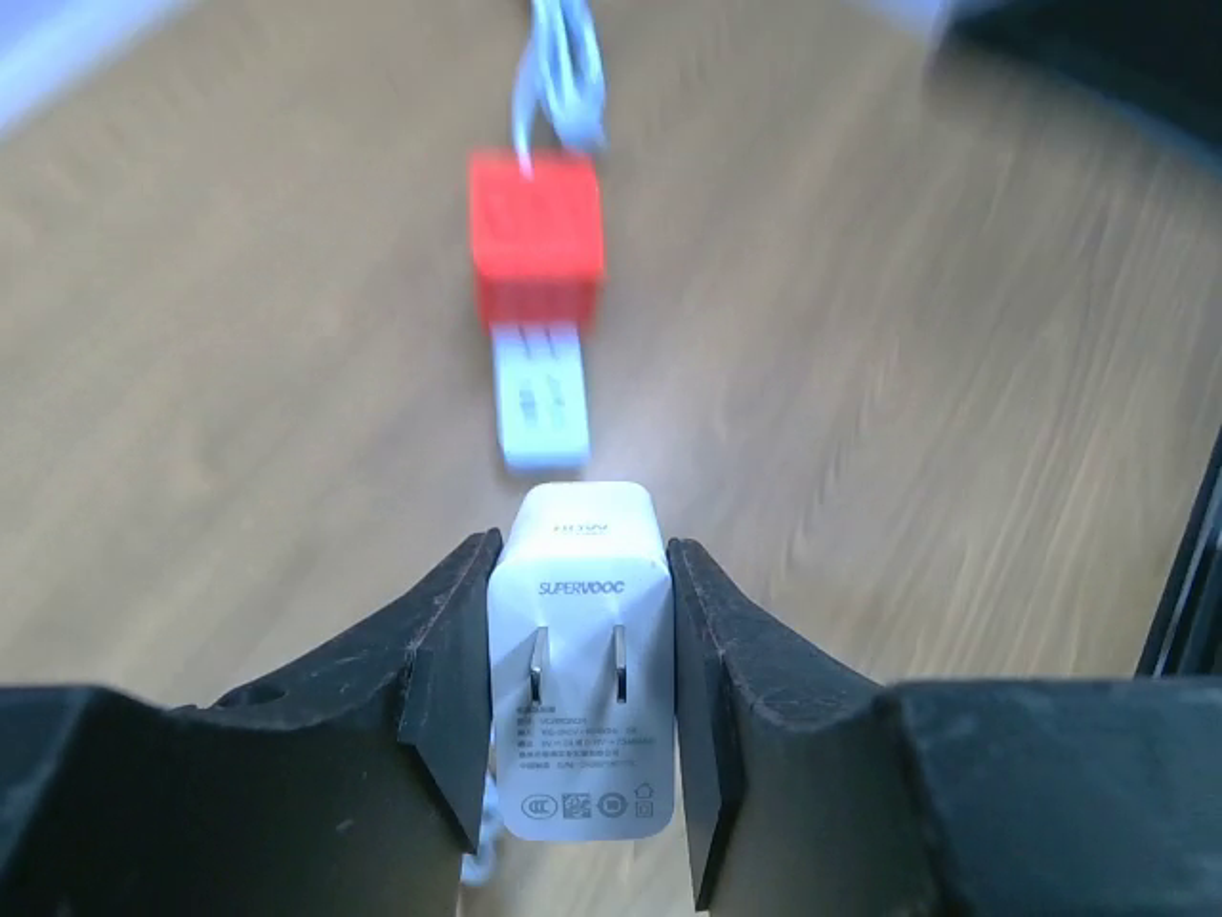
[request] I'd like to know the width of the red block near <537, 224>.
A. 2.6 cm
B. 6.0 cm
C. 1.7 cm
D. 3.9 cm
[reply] B
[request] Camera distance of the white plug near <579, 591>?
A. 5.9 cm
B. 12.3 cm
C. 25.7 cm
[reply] B
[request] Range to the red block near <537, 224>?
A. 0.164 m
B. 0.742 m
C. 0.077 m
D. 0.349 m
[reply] D
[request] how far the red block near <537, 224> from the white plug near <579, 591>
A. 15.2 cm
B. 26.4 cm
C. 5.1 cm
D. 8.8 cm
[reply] B
